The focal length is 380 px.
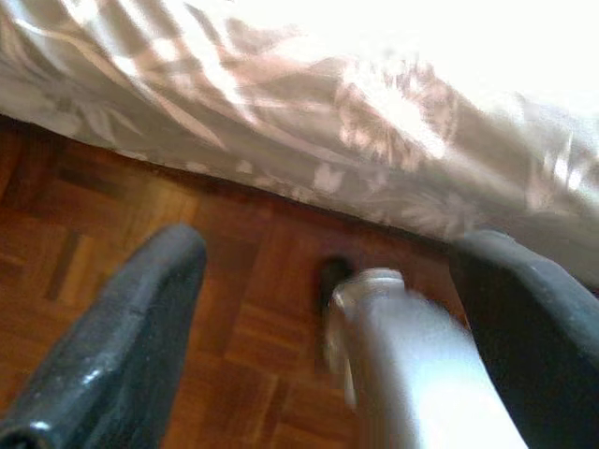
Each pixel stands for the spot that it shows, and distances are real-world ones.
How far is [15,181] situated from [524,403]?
2.593 feet

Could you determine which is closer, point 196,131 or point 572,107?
point 572,107

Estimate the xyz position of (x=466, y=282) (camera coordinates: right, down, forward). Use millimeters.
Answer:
(42, 14, 94)

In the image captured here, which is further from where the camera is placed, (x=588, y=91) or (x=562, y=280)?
(x=588, y=91)

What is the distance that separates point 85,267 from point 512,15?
0.677 metres

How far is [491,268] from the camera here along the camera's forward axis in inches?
3.22

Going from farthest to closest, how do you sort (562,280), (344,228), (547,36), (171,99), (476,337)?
(344,228) → (171,99) → (547,36) → (476,337) → (562,280)

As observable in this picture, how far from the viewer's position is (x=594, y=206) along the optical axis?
255mm

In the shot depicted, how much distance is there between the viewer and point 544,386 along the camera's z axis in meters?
0.067

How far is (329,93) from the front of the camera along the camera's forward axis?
0.245 m

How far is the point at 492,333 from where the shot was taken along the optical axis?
3.26 inches

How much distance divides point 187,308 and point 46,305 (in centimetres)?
70.3

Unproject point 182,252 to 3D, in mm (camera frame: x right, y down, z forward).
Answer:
(-26, 6, 85)

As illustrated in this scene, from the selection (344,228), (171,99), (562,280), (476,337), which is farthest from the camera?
(344,228)

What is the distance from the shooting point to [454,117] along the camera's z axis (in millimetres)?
240

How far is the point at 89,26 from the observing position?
0.797 ft

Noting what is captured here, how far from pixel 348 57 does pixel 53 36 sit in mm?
196

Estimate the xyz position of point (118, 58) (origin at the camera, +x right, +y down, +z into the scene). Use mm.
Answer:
(-120, -113, 252)

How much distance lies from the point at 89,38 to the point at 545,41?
0.289m

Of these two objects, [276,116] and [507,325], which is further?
[276,116]

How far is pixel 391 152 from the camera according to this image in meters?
0.261

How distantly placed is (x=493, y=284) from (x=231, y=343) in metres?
0.625

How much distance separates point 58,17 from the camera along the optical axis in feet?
0.800
